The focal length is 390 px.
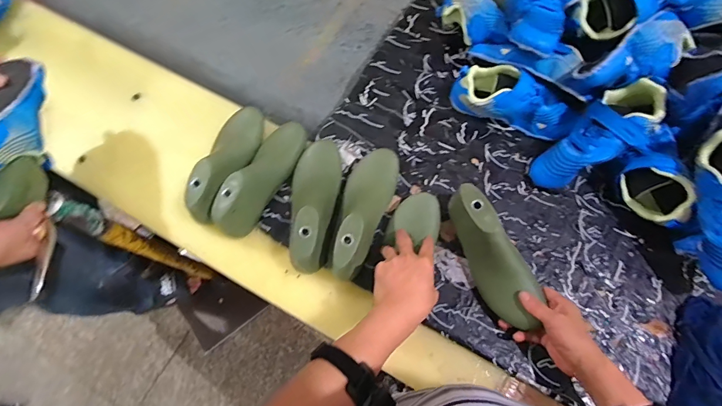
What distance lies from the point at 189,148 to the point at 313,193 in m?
0.265

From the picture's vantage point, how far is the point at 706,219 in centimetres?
52.4

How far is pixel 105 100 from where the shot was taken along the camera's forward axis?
729 mm

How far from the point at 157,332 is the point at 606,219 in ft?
4.140

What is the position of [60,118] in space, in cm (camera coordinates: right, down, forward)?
(-53.6, -15.0, 70.0)

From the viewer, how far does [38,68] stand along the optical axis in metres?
0.587

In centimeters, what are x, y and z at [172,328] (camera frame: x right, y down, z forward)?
(-60.0, 40.1, 124.9)

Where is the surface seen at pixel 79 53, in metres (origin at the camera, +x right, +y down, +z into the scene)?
(-0.537, -0.286, 0.747)

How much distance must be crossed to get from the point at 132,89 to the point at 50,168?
19.7 centimetres

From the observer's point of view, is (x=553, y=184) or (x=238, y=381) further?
(x=238, y=381)

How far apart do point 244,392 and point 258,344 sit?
0.141 meters

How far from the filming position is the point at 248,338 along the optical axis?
1.241 meters

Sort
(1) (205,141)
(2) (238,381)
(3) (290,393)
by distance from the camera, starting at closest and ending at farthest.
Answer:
(3) (290,393) → (1) (205,141) → (2) (238,381)

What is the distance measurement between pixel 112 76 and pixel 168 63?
0.113 meters

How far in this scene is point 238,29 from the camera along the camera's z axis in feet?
2.831

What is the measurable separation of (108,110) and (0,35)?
28.4cm

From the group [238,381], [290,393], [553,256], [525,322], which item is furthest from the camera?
[238,381]

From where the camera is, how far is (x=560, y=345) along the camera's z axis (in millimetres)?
497

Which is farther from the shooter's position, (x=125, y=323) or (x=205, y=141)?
(x=125, y=323)

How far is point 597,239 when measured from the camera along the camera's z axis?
61.0cm

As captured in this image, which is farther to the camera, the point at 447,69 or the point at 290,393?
the point at 447,69

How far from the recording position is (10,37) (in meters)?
0.763

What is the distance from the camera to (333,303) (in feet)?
1.943
